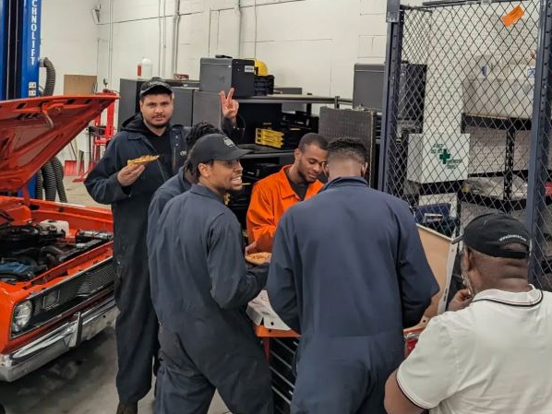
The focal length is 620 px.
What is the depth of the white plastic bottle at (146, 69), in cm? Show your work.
Endpoints: (146, 57), (145, 79)
True span ≈ 32.6 cm
Span in pixels = sqrt((146 - 145)^2 + (79 - 57)^2) = 22 px
Distance from the camera = focal length * true span / span in pixels = 620 * 32.6 / 22 = 918.7 cm
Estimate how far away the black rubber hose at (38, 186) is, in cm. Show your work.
Endpoints: (40, 169), (41, 199)
True span ≈ 33.6 cm
Span in pixels = sqrt((41 - 40)^2 + (199 - 169)^2) = 30 px
Distance from the camera = focal length * true span / span in pixels = 620 * 33.6 / 30 = 694.4 cm
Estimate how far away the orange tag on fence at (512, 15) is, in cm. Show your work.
Endpoints: (503, 23), (523, 8)
True span ≈ 13.1 cm
Span in pixels = sqrt((523 - 503)^2 + (23 - 8)^2) = 25 px
Distance from the camera = focal length * true span / span in pixels = 620 * 13.1 / 25 = 324.9 cm
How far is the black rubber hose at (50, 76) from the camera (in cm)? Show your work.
Endpoints: (47, 57), (48, 95)
True span ≈ 38.4 cm
Span in pixels = sqrt((48 - 47)^2 + (95 - 57)^2) = 38 px
Distance from the camera = focal length * true span / span in pixels = 620 * 38.4 / 38 = 626.5 cm
